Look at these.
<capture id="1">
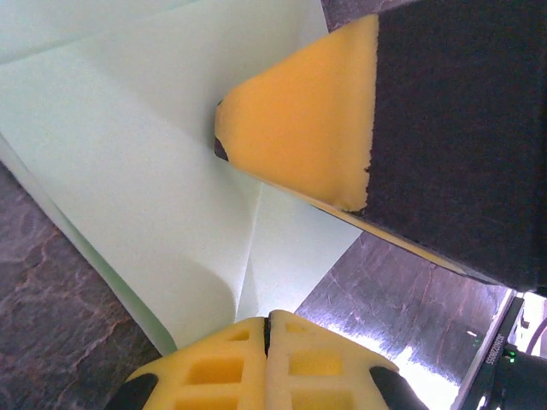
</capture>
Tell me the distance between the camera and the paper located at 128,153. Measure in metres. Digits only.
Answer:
0.069
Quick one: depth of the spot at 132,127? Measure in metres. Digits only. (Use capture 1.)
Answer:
0.069
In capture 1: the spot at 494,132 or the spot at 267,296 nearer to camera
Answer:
spot at 494,132
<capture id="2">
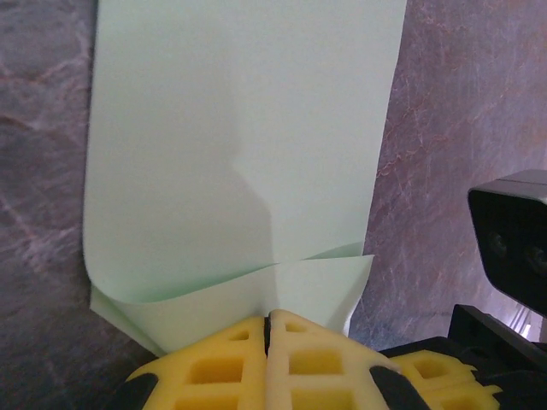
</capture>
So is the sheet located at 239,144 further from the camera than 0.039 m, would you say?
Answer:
Yes.
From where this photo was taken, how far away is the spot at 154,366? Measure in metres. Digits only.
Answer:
0.066
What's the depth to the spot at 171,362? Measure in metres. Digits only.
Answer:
0.067
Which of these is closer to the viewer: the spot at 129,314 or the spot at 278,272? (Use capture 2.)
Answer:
spot at 129,314
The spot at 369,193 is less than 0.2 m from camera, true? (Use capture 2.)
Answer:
Yes.
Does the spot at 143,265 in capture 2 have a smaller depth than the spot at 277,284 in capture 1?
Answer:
Yes.
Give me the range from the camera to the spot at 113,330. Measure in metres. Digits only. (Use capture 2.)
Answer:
0.066
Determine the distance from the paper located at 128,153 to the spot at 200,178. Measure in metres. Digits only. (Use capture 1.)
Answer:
0.018
